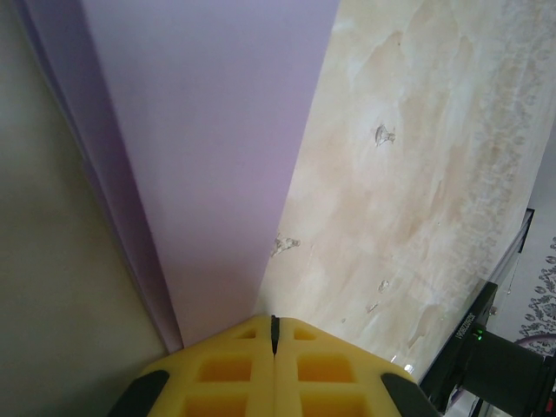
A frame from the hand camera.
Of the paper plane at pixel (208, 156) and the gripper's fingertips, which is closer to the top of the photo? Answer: The paper plane at pixel (208, 156) is nearer the top of the photo than the gripper's fingertips.
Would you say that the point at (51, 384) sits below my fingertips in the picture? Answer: Yes.
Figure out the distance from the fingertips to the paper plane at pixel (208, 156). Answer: Estimated at 5.6cm.
